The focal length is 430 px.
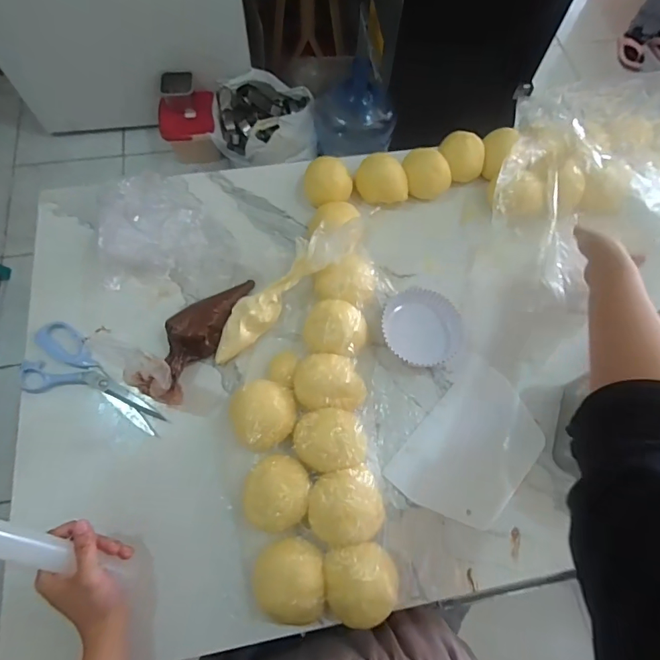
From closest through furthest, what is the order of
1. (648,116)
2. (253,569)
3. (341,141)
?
(253,569) → (648,116) → (341,141)

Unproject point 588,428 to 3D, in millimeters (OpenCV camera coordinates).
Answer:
(195, 74, 319)

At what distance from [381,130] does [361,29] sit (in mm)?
531

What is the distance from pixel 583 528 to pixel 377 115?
1.290m

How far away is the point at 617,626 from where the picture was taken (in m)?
0.234

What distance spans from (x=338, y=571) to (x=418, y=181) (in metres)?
0.503

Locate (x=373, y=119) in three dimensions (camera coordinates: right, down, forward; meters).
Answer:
(0.136, -0.657, 1.315)

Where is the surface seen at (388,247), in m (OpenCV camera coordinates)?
(0.082, -0.116, 0.599)

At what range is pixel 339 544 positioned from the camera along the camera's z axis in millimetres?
442

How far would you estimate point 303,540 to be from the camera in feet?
1.482

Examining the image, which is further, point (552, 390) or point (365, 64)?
point (365, 64)

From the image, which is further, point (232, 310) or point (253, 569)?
point (232, 310)

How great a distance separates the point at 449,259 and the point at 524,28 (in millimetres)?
837

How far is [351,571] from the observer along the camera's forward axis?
0.434 metres

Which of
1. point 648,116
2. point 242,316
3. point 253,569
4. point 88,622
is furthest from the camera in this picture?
point 648,116

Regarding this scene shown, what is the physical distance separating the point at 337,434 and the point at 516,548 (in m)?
0.238

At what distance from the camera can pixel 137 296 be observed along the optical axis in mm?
548

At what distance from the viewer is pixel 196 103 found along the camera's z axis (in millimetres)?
1464

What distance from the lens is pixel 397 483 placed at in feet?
1.611

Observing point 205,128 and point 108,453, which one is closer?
point 108,453

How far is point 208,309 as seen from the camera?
0.528 m

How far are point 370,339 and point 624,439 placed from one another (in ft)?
1.018

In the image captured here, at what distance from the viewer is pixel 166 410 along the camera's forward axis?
51.7cm
